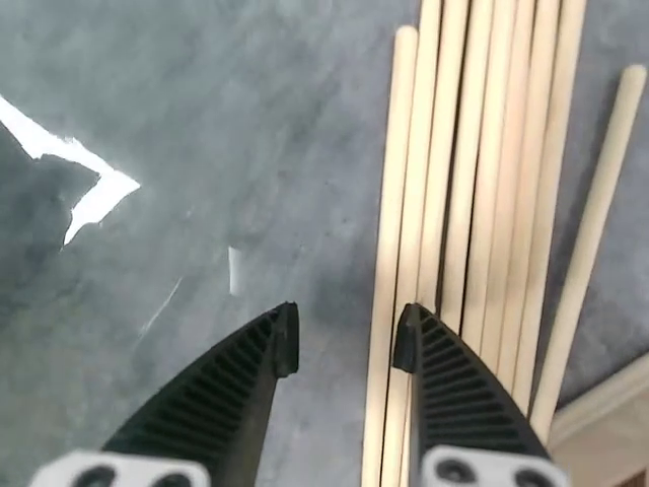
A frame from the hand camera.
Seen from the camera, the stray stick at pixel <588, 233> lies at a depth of 5 inches.
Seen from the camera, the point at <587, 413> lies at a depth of 6 inches.
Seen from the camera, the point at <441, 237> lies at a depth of 5 inches.
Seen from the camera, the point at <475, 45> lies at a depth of 5 inches.
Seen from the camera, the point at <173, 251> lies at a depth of 5 inches.
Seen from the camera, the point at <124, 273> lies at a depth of 5 inches.
